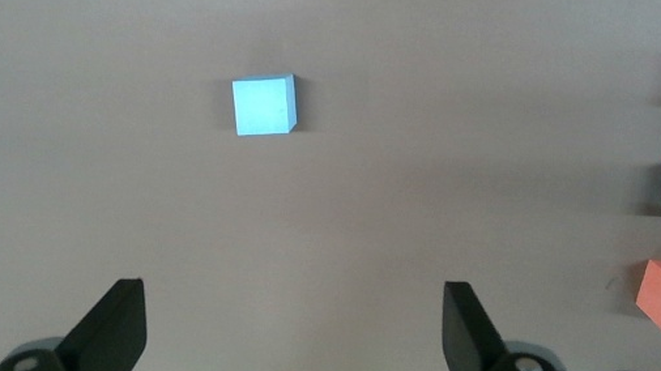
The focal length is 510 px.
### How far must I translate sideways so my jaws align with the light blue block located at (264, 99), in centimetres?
I'd say 5.8 cm to the left.

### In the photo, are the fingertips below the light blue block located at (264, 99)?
Yes.

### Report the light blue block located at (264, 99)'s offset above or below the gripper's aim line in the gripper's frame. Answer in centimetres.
Go 4.9 cm up.

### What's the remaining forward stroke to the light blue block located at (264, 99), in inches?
About 15.8 in.

